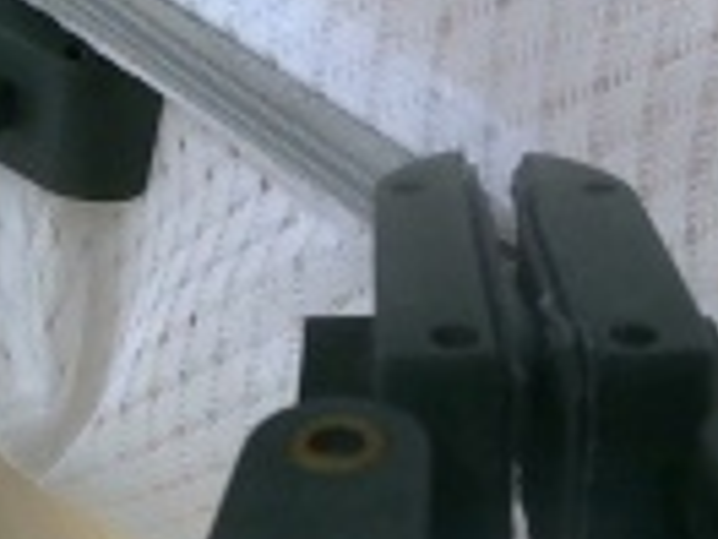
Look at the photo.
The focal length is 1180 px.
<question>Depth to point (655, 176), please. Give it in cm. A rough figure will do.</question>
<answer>~14 cm.</answer>
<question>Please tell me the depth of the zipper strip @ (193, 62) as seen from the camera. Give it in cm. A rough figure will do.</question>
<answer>~13 cm.</answer>
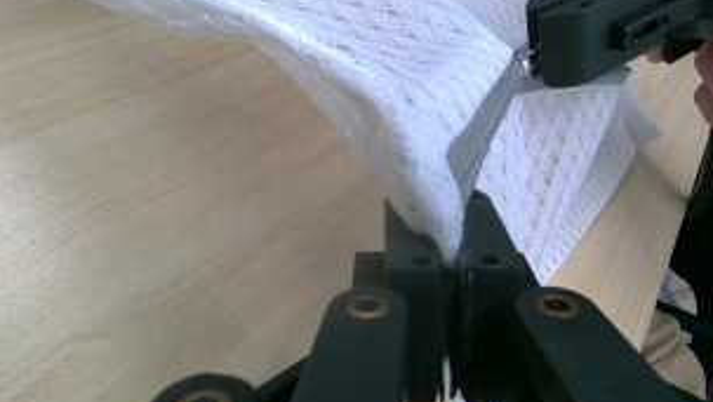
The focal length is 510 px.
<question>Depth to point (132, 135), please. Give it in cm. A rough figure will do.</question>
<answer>~12 cm.</answer>
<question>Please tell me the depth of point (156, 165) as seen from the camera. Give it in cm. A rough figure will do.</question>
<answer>~12 cm.</answer>
